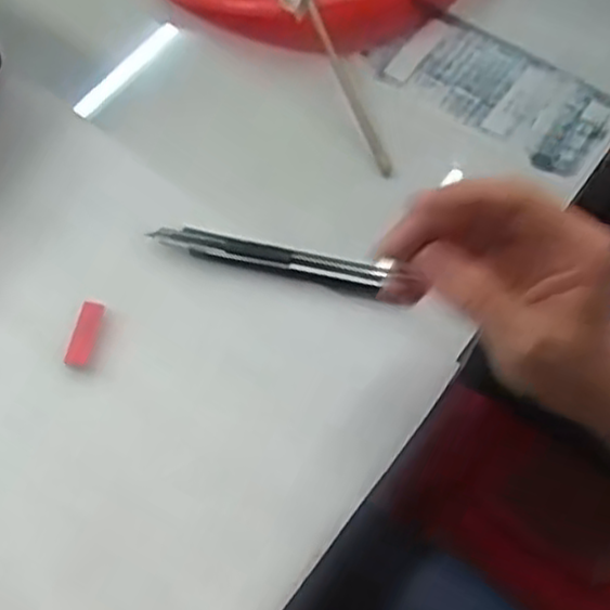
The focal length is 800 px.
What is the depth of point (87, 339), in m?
0.408
